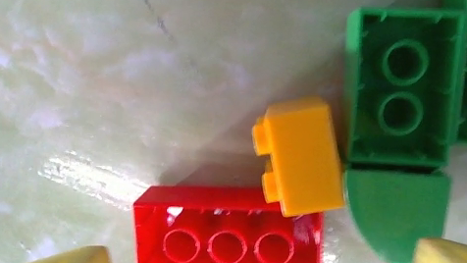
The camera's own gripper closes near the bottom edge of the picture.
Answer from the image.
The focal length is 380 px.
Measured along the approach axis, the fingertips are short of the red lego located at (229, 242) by 3.2 cm.
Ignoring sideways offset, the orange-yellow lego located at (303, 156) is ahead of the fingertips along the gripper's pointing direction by 2.8 cm.
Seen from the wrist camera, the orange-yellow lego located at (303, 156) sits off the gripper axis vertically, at 1.3 cm up.
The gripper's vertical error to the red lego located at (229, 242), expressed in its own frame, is 2.5 cm down.
